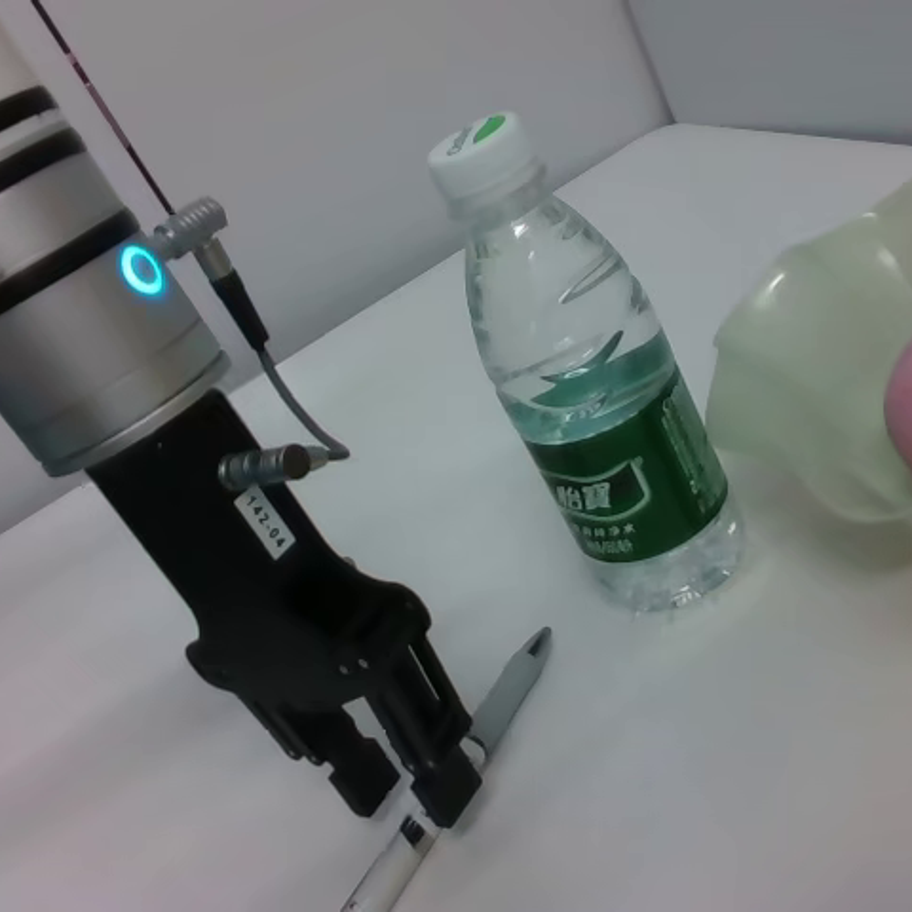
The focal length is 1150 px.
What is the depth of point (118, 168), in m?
0.78
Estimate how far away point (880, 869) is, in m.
0.30
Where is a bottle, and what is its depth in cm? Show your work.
Pixel: (593, 409)
Edge pixels: (469, 125), (691, 600)
Size in the image = √((691 - 469)² + (600 - 125)²) = 524 px
Physical size ≈ 18.0 cm
Distance = focal length · physical size / size in the image = 1150 · 18.0 / 524 = 39.5 cm
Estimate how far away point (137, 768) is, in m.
0.48
